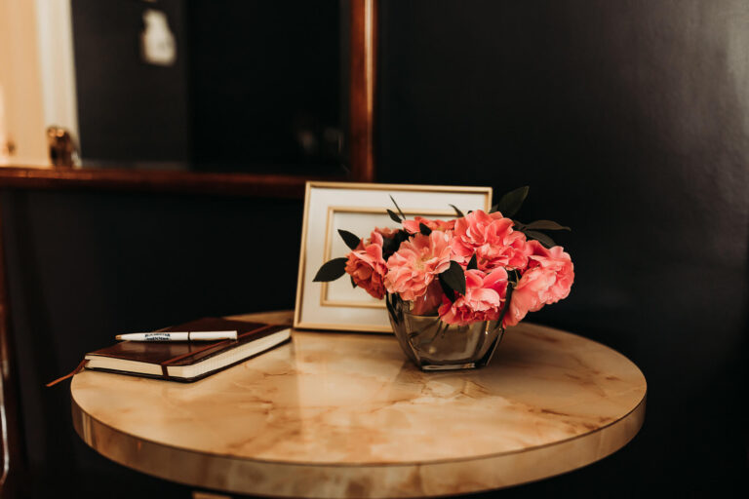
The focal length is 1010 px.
Give me the difference in range between the picture frame located at [360, 222] and the glass vase located at [442, 338], the first being farther. In m, please. Digits only.
0.20
In terms of distance from the camera, does the brown leather notebook located at [189, 351] exceed pixel [180, 198]? Yes or no?
No
What's the z-distance of the white pen located at [177, 336] from the camera? In m, please. Digits only.
1.14
what is distance of the pink flower bouquet to the camera
In m, please. Digits only.
1.01
Estimate how far from the lens pixel [571, 231] is. In m, please. Digits only.
1.33
Is it more than 1.1 meters from the camera to pixel [115, 291]? Yes or no?
Yes
Report the depth value at pixel [389, 162]. In m, please. Digits only.
1.42
